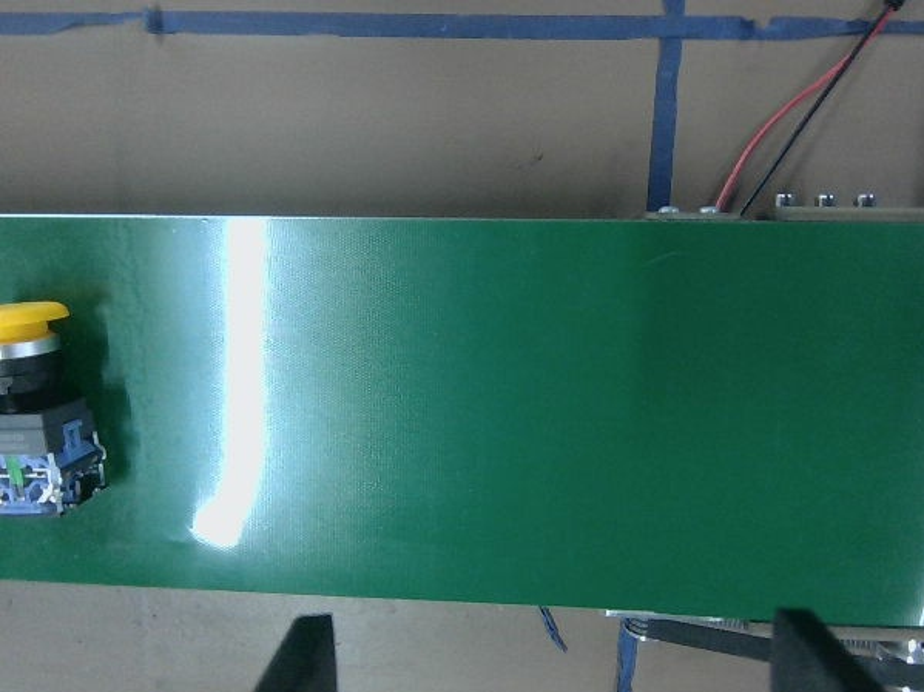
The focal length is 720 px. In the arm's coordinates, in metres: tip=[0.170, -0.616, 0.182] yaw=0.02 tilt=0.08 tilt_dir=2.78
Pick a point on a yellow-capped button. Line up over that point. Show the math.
Yellow-capped button: pixel (22, 319)
Spot straight below the gripper: (552, 496)
Gap right in the picture ~ -0.195 m
Gap up in the picture ~ 0.072 m
Picture right, in the arm's axes = (cos(yaw), sin(yaw)) = (cos(0.02), sin(0.02)) = (1.000, 0.020)
Picture up, in the arm's axes = (-sin(yaw), cos(yaw)) = (-0.020, 1.000)
Move = gap right * picture right + gap up * picture up = -0.195 * (1.000, 0.020) + 0.072 * (-0.020, 1.000) = (-0.196, 0.068) m
Target = tip + move = (0.170, -0.616) + (-0.196, 0.068) = (-0.026, -0.548) m
Length of the move = sqrt((-0.196)**2 + 0.068**2) = 0.207 m
Already lined up (within 0.02 m)? 0.207 >= 0.02, so no
